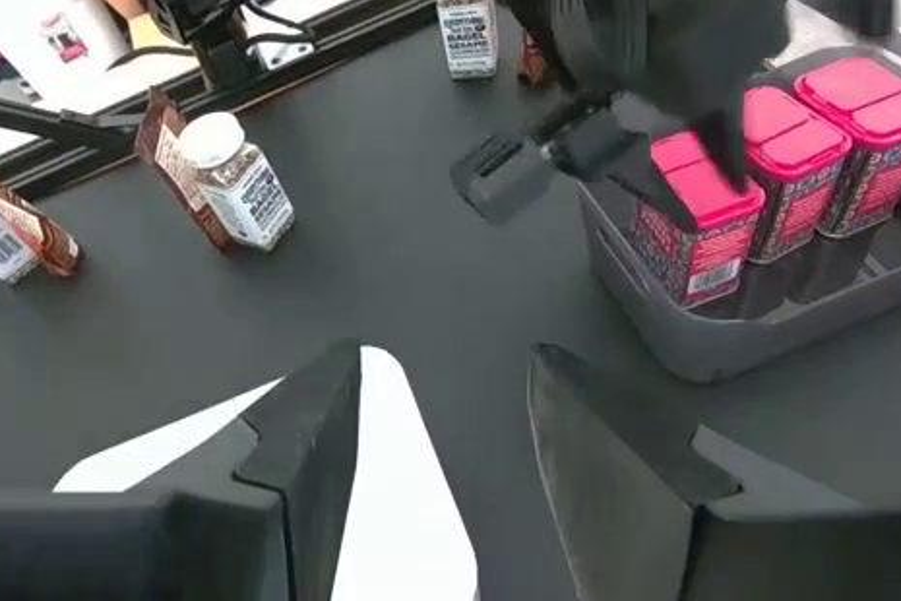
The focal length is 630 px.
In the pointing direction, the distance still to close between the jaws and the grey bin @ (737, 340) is 7.3 in.
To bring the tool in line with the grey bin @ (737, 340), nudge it right.
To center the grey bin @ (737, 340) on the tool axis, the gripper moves 6.5 in right and 3.8 in down.
